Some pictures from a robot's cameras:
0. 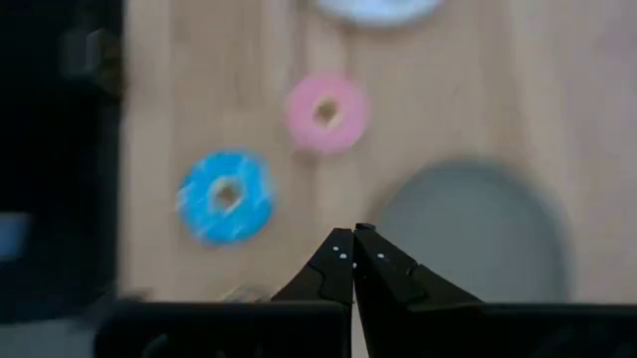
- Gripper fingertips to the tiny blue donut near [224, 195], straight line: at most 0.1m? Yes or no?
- no
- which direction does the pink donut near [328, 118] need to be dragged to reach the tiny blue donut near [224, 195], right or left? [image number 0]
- left
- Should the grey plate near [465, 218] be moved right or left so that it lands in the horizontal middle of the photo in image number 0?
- left
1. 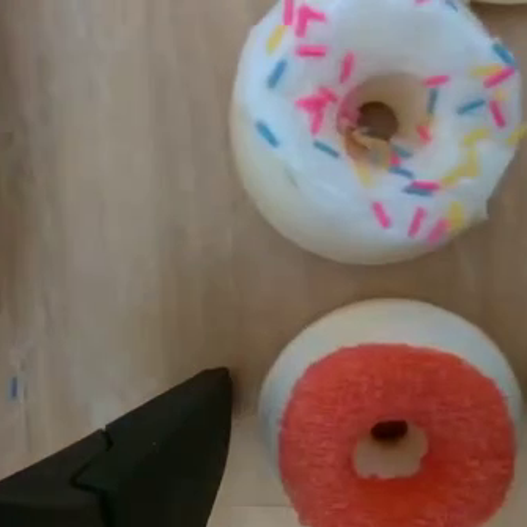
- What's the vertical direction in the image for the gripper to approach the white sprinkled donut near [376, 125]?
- up
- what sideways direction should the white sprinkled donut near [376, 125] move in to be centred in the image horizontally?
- left
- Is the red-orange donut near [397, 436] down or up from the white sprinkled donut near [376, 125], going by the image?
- down
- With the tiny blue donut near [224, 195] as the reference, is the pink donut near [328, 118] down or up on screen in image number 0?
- up
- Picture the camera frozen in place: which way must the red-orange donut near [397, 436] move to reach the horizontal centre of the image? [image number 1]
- left
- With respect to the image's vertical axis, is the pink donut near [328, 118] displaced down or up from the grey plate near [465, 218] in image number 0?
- up
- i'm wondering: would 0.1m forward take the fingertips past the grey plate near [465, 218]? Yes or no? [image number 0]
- no
